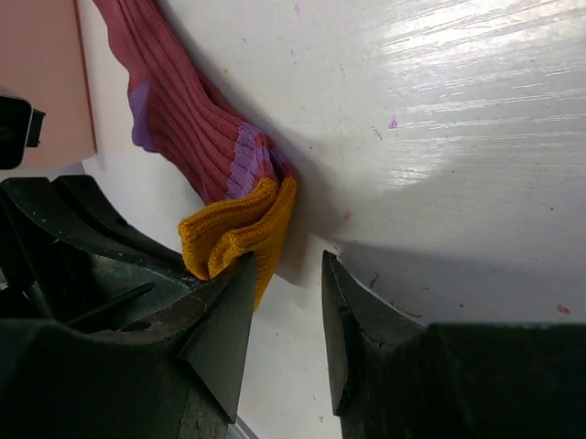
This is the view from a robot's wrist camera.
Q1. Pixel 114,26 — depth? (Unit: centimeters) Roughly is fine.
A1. 23 centimeters

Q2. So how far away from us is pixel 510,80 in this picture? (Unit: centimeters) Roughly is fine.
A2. 8 centimeters

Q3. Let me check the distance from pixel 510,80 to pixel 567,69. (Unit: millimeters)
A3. 11 millimeters

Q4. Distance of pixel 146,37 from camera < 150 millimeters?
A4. No

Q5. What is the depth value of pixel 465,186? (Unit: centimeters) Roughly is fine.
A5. 10 centimeters

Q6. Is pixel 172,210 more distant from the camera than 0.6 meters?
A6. No

